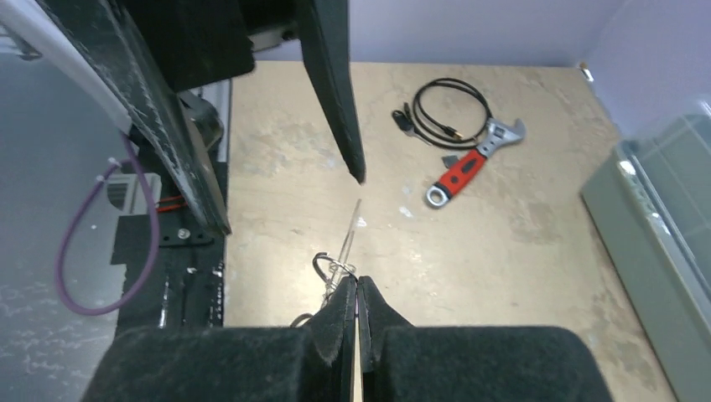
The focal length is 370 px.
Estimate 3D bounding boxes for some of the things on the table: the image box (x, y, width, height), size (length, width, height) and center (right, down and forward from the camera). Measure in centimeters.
1. red adjustable wrench: [425, 118, 102, 91], [23.2, 5.7, 1.9], [19.1, -7.0, 59.0] cm

